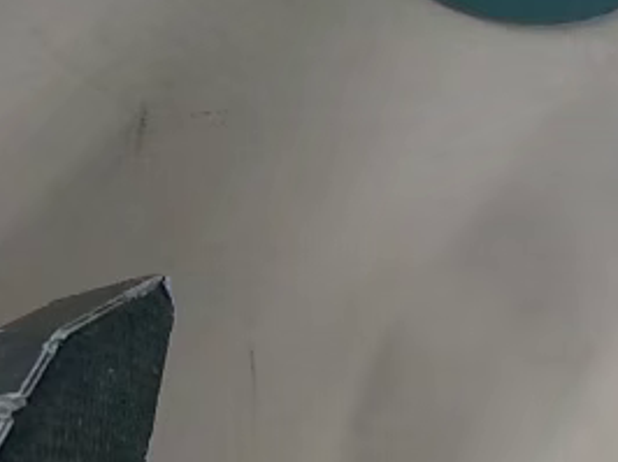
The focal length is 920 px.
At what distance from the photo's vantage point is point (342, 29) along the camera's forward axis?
0.563ft

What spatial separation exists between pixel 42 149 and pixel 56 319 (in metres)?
0.088

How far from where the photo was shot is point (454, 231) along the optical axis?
0.502 feet

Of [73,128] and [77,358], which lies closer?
[77,358]

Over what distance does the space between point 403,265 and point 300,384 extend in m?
0.026

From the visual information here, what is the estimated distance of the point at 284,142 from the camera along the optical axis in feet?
0.532

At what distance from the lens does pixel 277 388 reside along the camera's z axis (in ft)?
0.471

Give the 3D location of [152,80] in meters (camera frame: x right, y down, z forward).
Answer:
(-0.028, -0.028, 0.169)

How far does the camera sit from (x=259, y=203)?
0.158 metres

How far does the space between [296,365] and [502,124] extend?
0.056m

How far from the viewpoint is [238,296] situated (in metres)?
0.151

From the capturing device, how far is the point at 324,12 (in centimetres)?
17.3

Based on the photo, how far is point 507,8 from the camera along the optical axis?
16.7 cm

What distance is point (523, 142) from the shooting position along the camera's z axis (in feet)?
0.521

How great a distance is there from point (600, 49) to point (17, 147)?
10.6 centimetres

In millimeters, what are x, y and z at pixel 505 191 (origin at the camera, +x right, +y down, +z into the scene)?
(34, -7, 155)

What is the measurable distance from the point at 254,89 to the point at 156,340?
7.9 centimetres

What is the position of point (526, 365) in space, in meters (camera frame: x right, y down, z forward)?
(0.034, 0.021, 0.143)

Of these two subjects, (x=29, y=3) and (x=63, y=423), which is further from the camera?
(x=29, y=3)

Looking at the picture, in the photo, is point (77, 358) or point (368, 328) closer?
point (77, 358)

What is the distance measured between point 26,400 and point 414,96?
10.8 centimetres
